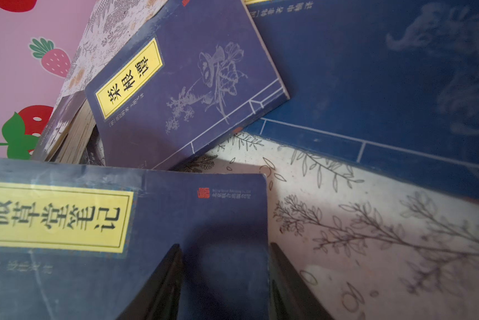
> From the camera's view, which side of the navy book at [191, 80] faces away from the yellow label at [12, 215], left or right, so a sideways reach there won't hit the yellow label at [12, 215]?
right
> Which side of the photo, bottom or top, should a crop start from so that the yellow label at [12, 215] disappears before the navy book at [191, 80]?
bottom
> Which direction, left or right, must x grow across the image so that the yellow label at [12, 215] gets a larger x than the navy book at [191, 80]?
left
